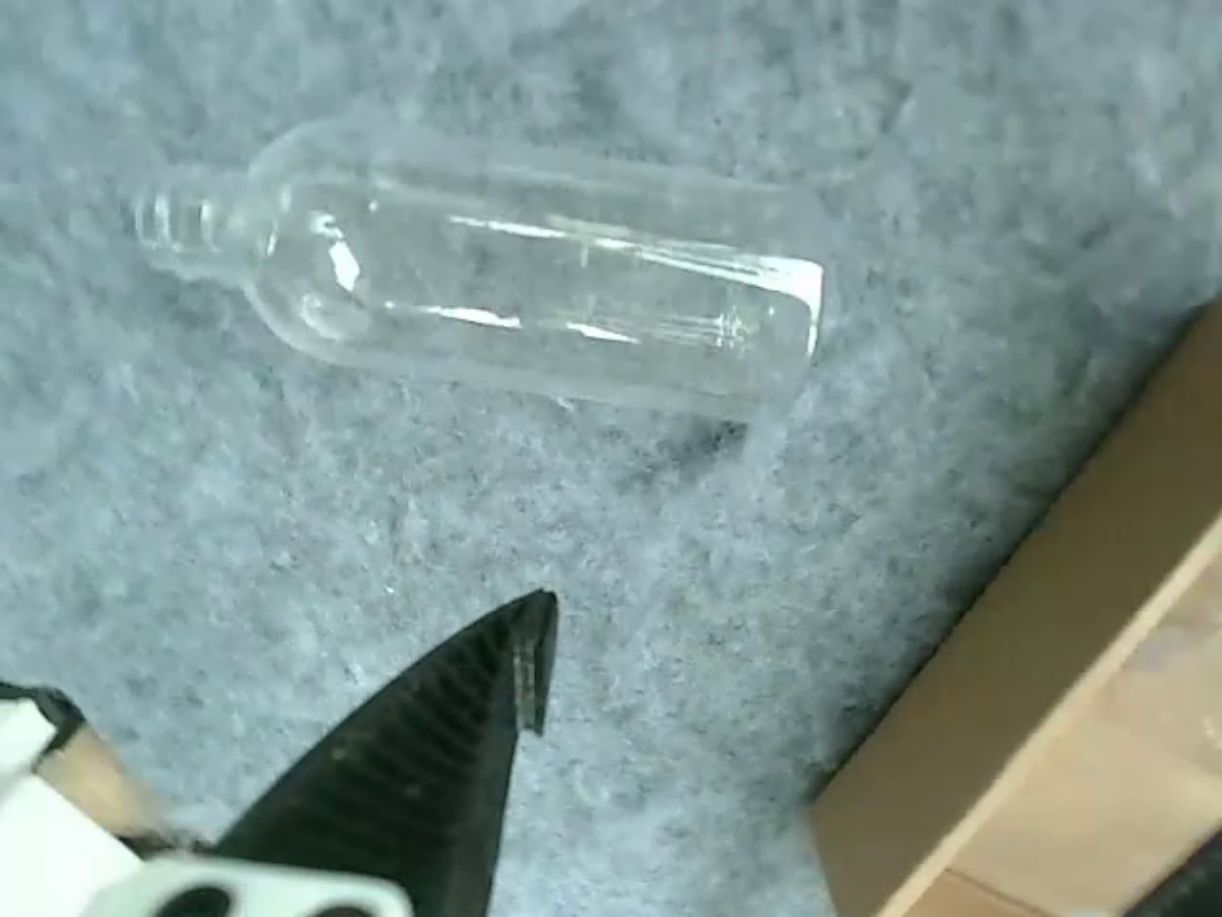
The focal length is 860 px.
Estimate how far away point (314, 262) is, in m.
0.17
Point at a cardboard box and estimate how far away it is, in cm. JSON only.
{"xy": [1068, 669], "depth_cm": 16.8}
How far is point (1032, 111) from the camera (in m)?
0.17
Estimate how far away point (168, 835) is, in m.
0.21
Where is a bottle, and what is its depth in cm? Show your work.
Location: (535, 285)
Endpoints: (130, 207), (824, 317)
Span in the image = sqrt((824 - 130)^2 + (317 - 207)^2) = 703 px
True span: about 13.7 cm
Distance from the camera = focal length * true span / span in the image = 860 * 13.7 / 703 = 16.8 cm
